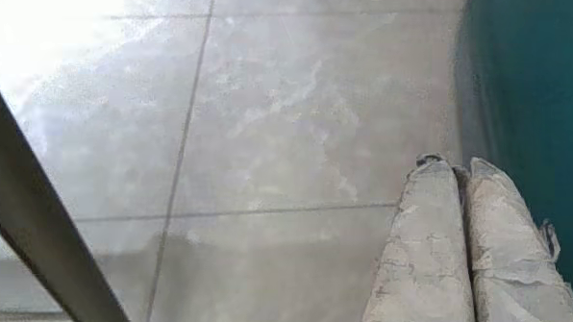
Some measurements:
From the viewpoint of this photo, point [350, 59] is 130 cm away.
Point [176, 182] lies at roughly 109 cm from the camera.
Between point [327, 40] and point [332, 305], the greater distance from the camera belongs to point [327, 40].
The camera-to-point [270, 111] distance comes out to 120 cm.
